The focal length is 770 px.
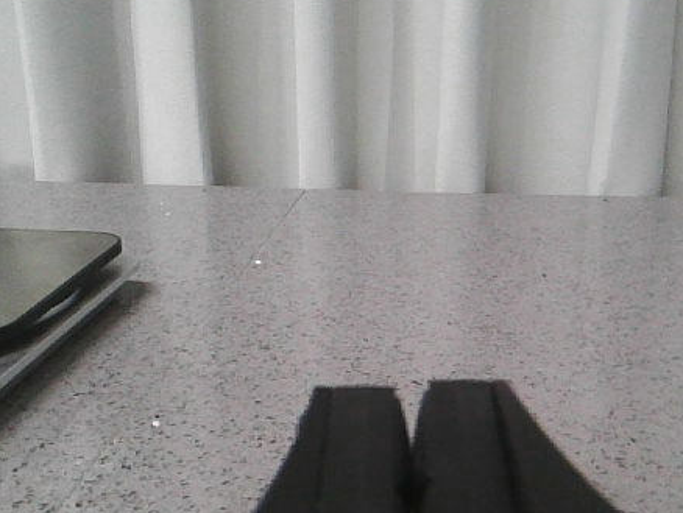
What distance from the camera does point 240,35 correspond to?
28.28 inches

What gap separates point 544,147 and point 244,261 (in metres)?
0.33

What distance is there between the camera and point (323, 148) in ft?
2.37

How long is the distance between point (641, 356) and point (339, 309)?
0.17 metres

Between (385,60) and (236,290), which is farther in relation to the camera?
(385,60)

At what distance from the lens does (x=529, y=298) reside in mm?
468

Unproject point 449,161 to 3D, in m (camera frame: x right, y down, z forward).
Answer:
(0.101, -0.089, 0.710)

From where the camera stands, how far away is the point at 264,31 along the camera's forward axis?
71.5 cm

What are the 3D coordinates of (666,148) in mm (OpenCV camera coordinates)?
(301, -99, 692)

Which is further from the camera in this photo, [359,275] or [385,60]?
[385,60]

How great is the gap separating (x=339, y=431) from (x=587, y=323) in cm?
36.5

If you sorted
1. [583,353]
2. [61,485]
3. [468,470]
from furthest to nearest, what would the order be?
[583,353]
[61,485]
[468,470]

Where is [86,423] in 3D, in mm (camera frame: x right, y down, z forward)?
(-109, 71, 342)

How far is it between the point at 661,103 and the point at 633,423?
1.408ft

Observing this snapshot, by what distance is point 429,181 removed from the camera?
2.375 feet

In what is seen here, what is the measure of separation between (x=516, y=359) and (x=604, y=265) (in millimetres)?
163

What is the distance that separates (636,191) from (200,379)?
1.581ft

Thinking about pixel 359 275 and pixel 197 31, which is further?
pixel 197 31

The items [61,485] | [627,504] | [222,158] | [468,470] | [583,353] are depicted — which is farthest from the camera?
[222,158]

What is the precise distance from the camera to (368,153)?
0.73 m

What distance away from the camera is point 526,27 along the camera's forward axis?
67.5cm

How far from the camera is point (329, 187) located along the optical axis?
0.73 metres

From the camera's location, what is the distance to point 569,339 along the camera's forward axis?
16.25 inches
